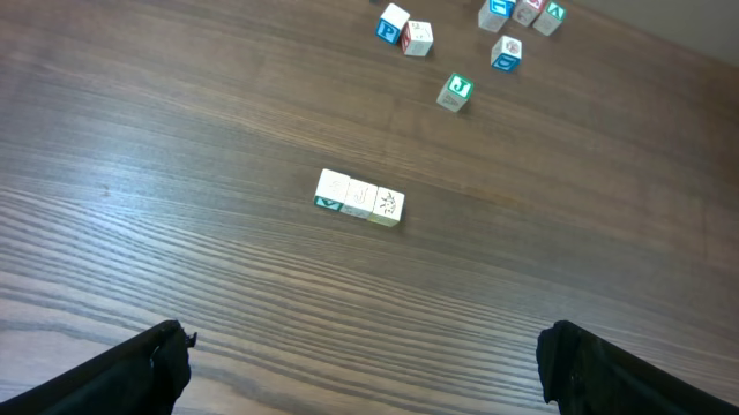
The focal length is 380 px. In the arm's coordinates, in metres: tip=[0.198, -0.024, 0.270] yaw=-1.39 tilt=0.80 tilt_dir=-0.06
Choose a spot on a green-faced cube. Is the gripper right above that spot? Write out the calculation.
Green-faced cube: pixel (331, 188)
Going straight down, the gripper lands at: (299, 332)
Offset right in the image: about 0.021 m
Offset up in the image: about 0.138 m
Image right, in the arm's axes = (cos(yaw), sin(yaw)) = (cos(-1.39), sin(-1.39)) = (0.180, -0.984)
Image up, in the arm's axes = (-sin(yaw), cos(yaw)) = (0.984, 0.180)
Move = offset right * image right + offset up * image up = 0.021 * (0.180, -0.984) + 0.138 * (0.984, 0.180) = (0.140, 0.004) m
New position = tip + move = (0.198, -0.024) + (0.140, 0.004) = (0.338, -0.020) m
Length of the move = sqrt(0.140^2 + 0.004^2) = 0.140 m
Lined up (within 0.02 m)? 0.140 >= 0.02, so no
